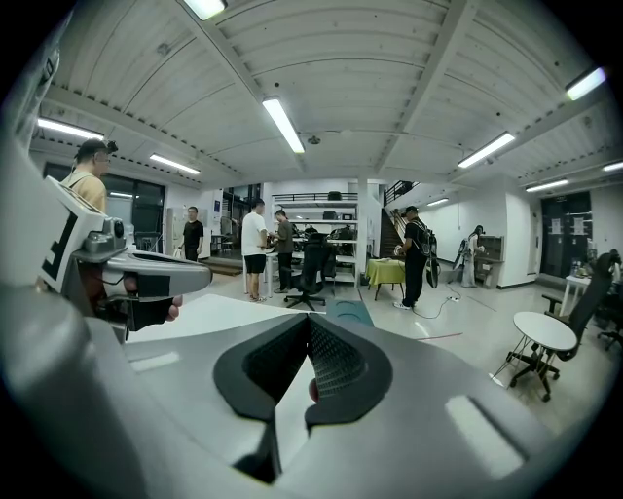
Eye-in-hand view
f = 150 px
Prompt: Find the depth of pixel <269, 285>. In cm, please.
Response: Estimated at 250.2 centimeters.

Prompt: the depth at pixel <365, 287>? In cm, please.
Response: About 311.0 centimeters.

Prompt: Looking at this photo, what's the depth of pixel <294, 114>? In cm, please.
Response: Looks like 176.1 centimeters.

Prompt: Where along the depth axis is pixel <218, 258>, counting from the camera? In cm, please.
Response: It's 456.9 centimeters away.

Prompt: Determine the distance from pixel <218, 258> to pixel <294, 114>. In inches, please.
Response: 186.6 inches or so.

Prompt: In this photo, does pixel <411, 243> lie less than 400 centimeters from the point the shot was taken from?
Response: yes

